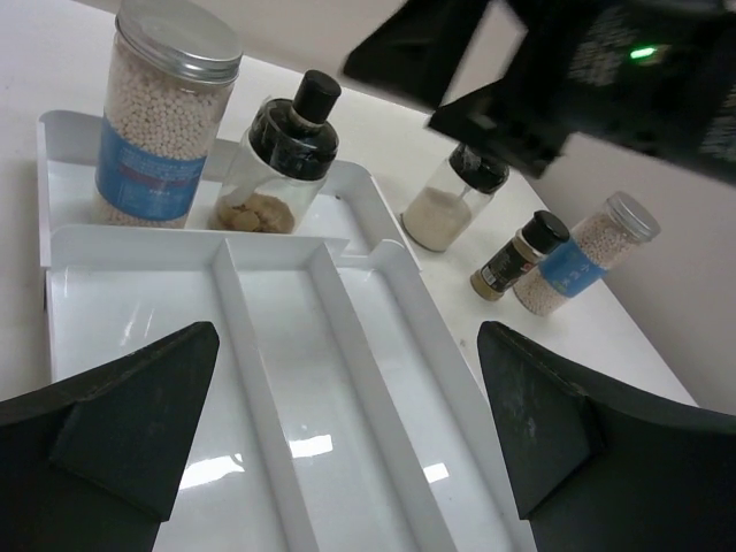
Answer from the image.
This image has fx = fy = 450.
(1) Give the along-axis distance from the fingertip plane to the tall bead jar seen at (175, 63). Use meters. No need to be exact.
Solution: The tall bead jar seen at (175, 63) is 0.13 m ahead.
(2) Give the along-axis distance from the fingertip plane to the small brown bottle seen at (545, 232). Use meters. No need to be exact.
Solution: The small brown bottle seen at (545, 232) is 0.22 m ahead.
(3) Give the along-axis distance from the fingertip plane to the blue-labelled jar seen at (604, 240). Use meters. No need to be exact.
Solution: The blue-labelled jar seen at (604, 240) is 0.23 m ahead.
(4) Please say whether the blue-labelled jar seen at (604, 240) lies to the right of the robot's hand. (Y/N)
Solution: Y.
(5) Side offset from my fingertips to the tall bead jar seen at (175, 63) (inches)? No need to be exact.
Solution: Looks like 3 in left.
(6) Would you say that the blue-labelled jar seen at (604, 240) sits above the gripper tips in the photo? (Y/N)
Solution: Y.
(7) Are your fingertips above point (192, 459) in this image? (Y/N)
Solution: Y.
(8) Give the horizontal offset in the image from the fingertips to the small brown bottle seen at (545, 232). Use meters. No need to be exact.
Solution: That's 0.18 m right.
